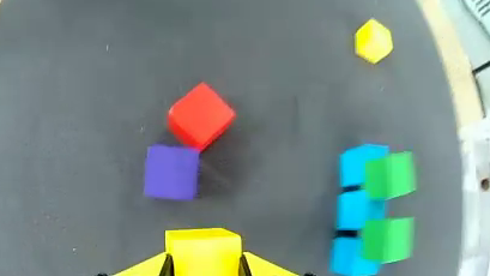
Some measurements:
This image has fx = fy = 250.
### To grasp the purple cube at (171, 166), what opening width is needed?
3.0 cm

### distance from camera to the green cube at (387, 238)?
13.7 cm

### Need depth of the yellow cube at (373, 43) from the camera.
21.2 cm

